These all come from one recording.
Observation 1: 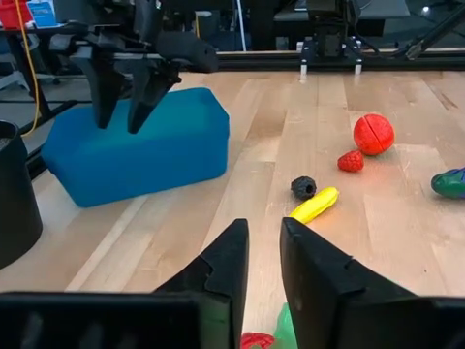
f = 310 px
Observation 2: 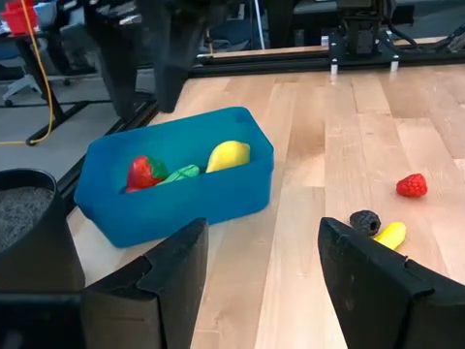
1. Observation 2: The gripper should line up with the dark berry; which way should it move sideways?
Right
